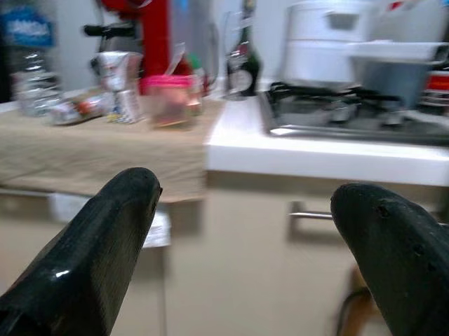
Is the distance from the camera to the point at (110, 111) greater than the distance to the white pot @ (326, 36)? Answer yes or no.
No
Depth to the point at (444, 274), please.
About 2.2 inches
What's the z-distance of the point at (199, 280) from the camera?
About 17.3 inches
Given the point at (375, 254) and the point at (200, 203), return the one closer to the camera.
The point at (375, 254)
